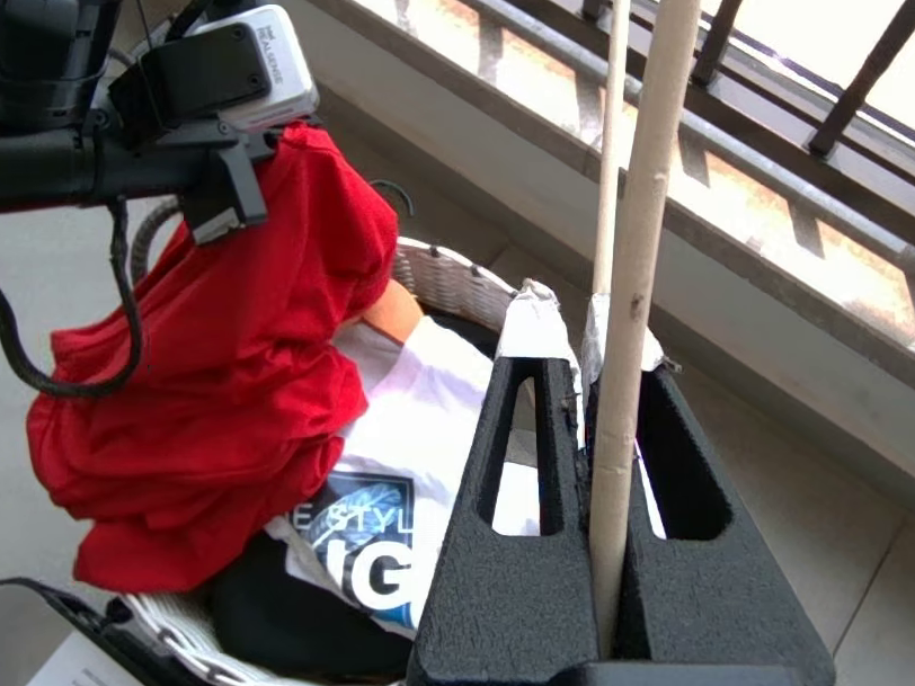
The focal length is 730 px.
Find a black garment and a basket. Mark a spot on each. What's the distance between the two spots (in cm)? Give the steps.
Black garment: pixel (290, 629), depth ≈ 49.9 cm
Basket: pixel (455, 288), depth ≈ 62.0 cm
Offset across the image ≈ 26.2 cm
Depth offset = 62.0 − 49.9 = 12.1 cm
Straight-line distance = √(offset across the image² + depth offset²) = √(26.2² + 12.1²) = 28.9 cm
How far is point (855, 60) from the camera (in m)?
0.638
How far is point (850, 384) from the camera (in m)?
0.754
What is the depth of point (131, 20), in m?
1.127
